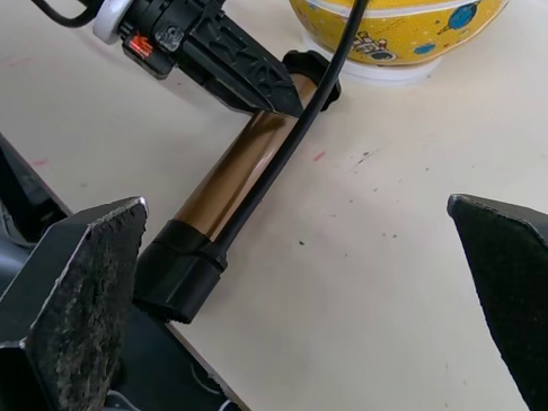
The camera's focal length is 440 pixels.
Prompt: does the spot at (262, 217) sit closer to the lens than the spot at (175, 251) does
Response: no

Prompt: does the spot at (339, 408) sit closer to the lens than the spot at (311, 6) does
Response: yes

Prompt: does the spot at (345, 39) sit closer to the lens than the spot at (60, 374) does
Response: no

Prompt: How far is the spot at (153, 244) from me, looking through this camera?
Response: about 20.4 centimetres

